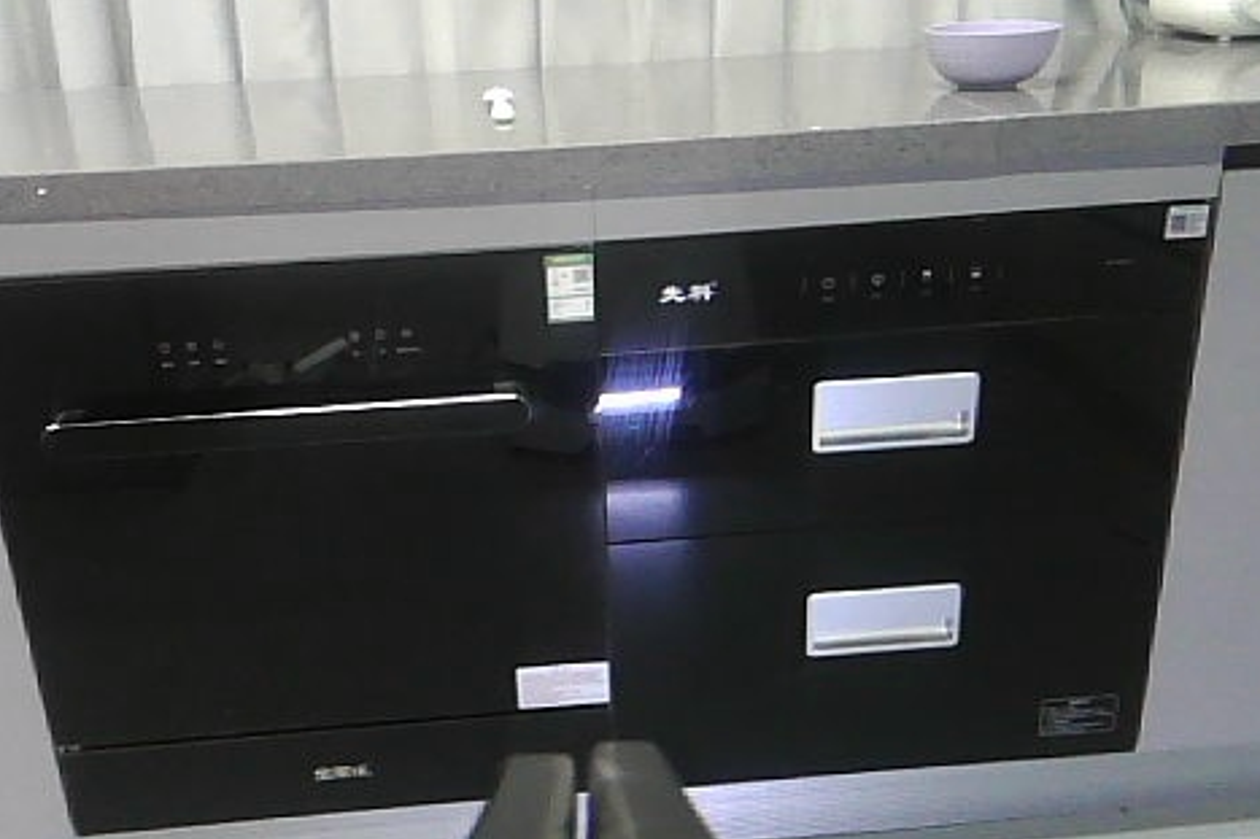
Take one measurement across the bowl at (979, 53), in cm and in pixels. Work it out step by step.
Physical size: about 11.5 cm
Edges: (929, 53), (1050, 53)
Apparent size = 1050 - 929 = 121 px
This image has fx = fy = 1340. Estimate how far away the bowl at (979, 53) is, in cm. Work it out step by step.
Distance from the camera = focal length * physical size / apparent size = 1340 * 11.5 / 121 = 127.4 cm
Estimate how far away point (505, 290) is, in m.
1.247
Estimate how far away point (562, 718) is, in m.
1.446
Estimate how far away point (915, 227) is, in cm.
125.1
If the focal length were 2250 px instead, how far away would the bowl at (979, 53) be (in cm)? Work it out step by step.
Distance from the camera = focal length * physical size / apparent size = 2250 * 11.5 / 121 = 213.8 cm
